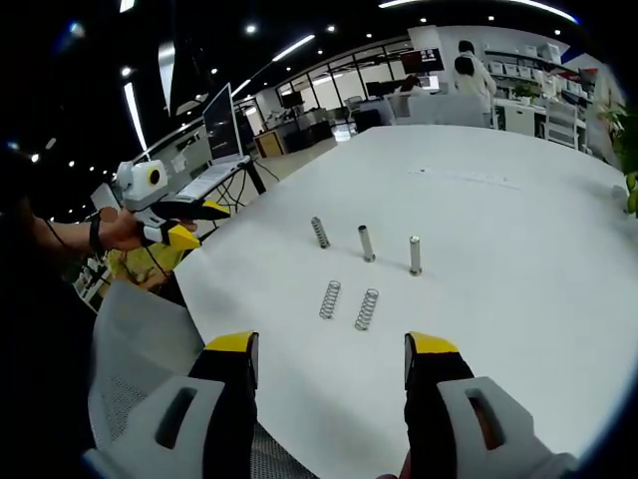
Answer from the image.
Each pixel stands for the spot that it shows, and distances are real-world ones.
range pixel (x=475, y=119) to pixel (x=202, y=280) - 139.1 cm
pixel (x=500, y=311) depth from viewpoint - 17.4 cm
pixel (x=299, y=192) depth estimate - 60.2 cm
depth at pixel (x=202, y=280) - 41.0 cm
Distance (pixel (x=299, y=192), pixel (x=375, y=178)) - 22.2 cm
